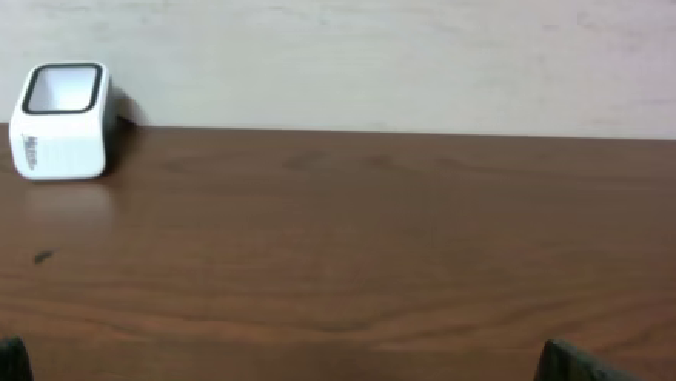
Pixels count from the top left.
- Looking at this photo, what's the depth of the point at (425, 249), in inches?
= 16.7
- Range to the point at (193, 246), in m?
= 0.401
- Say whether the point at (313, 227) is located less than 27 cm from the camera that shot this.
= no
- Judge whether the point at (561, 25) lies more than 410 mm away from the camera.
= yes
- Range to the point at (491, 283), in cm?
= 39.2
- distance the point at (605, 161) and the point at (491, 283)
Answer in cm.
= 29.5
